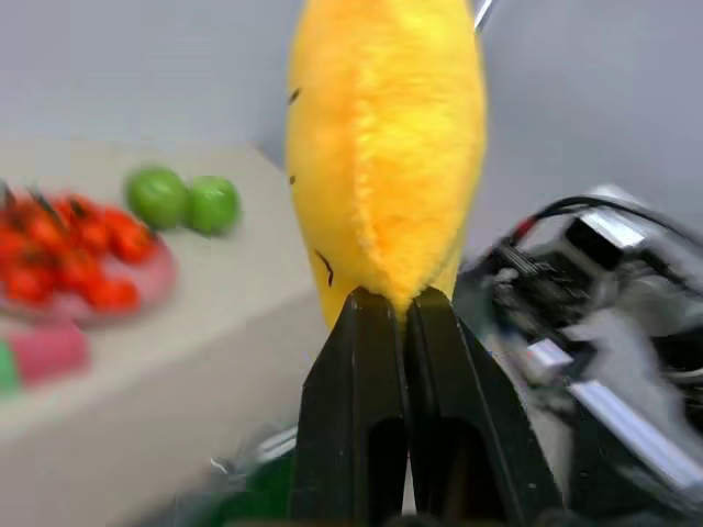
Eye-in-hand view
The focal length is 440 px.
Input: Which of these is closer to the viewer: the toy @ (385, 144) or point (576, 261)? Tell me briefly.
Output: For the toy @ (385, 144) versus point (576, 261), closer to the camera is the toy @ (385, 144).
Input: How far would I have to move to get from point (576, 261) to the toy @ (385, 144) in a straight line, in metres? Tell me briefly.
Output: As the crow flies, point (576, 261) to the toy @ (385, 144) is 0.268 m.
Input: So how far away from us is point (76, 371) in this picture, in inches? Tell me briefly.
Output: Point (76, 371) is at a depth of 13.7 in.
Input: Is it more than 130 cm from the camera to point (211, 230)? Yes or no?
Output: no
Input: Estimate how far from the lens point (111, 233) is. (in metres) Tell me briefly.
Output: The distance between the lens and point (111, 233) is 0.451 m.
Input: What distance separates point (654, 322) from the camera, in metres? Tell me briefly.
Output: Point (654, 322) sits 0.343 m from the camera.
